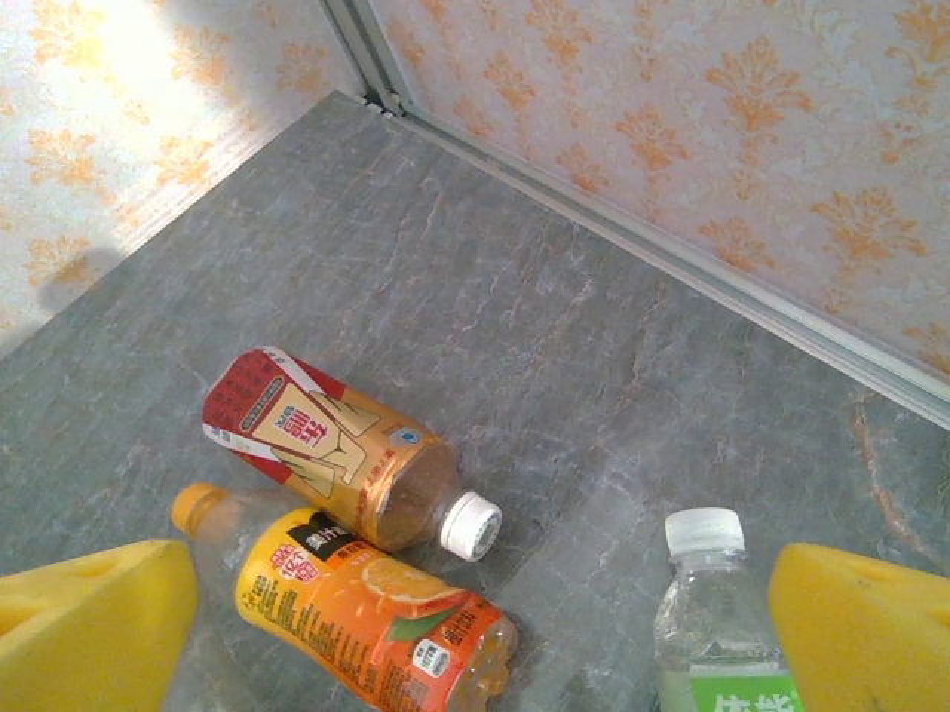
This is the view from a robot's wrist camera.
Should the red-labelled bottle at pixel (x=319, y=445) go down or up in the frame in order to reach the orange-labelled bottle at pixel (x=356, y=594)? down
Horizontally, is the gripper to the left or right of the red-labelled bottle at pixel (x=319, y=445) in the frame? right
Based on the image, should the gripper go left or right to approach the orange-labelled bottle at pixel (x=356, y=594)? left
